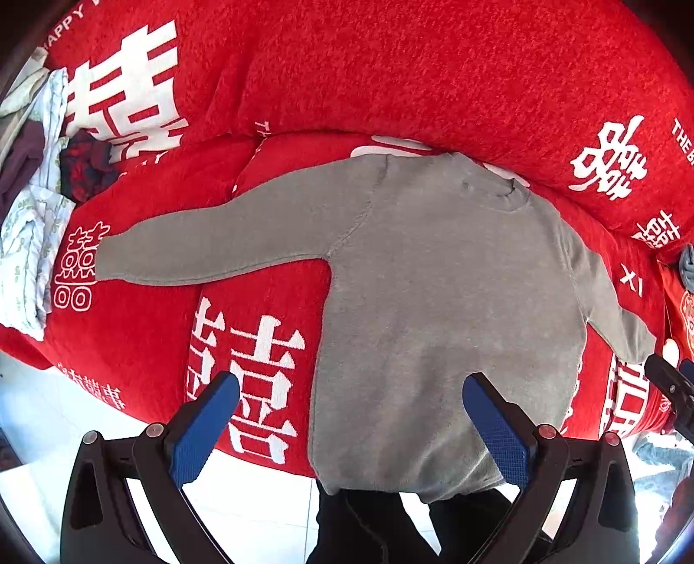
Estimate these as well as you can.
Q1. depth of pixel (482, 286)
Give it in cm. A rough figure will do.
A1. About 33 centimetres

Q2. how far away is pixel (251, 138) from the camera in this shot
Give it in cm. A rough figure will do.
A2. About 42 centimetres

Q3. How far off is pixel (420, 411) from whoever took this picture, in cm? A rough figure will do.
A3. About 29 centimetres

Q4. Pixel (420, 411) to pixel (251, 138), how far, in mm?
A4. About 536 millimetres

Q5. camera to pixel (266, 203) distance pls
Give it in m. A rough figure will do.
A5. About 0.36 metres

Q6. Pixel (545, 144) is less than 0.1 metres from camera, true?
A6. No

